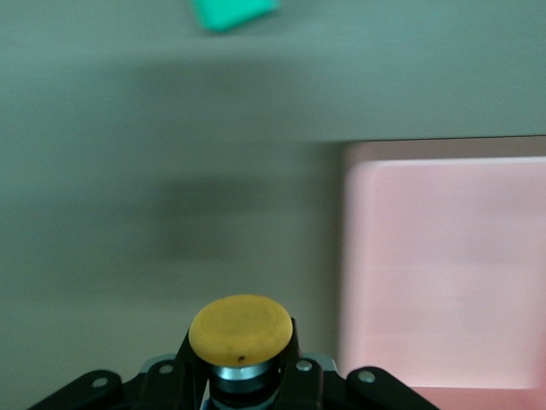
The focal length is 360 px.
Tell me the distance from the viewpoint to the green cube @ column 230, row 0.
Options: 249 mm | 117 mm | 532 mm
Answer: 249 mm
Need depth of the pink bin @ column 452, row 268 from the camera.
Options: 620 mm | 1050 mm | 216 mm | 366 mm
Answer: 366 mm
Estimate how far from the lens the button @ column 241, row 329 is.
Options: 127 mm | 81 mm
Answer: 127 mm
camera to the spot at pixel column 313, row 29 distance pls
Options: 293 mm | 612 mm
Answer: 293 mm
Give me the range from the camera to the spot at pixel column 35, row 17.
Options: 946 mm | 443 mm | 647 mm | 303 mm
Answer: 303 mm
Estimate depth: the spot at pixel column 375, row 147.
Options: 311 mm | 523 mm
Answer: 311 mm
